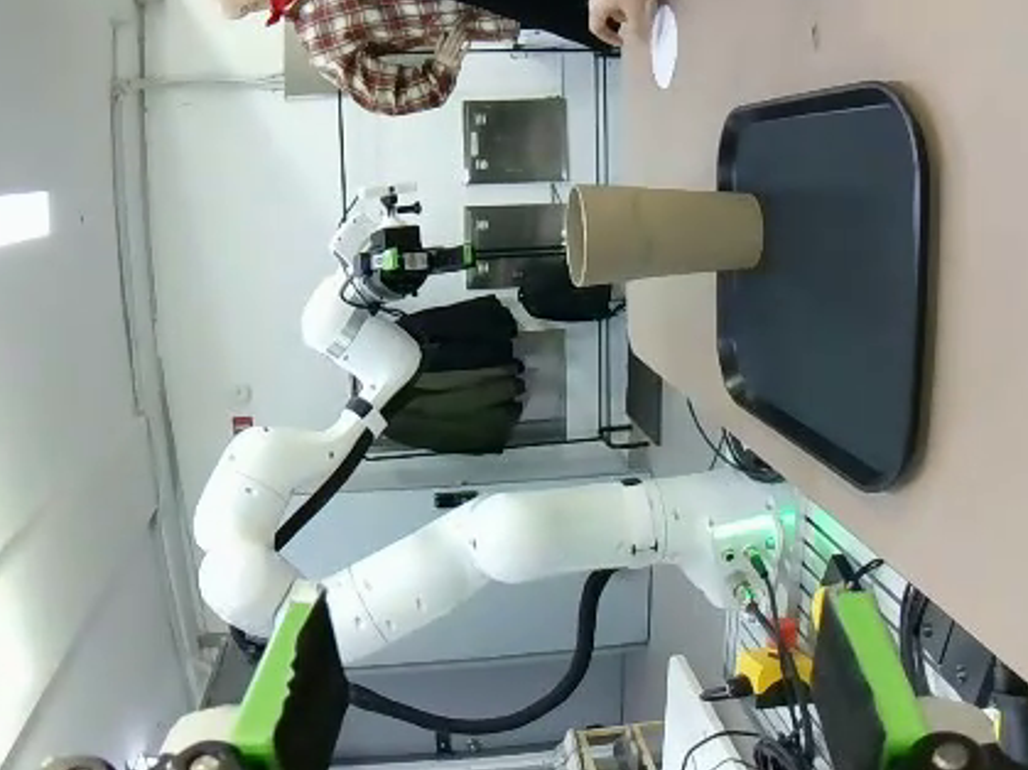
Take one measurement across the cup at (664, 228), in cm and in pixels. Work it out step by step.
Actual size ≈ 6.9 cm
Opposite edges: (664, 190), (664, 275)
Apparent size = 275 - 190 = 85 px
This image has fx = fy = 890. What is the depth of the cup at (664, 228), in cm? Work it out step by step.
Distance from the camera = focal length * actual size / apparent size = 890 * 6.9 / 85 = 72.2 cm
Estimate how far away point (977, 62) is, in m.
0.429
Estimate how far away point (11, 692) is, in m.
2.600
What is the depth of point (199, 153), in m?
4.223
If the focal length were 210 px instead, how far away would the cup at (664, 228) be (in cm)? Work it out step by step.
Distance from the camera = focal length * actual size / apparent size = 210 * 6.9 / 85 = 17.0 cm
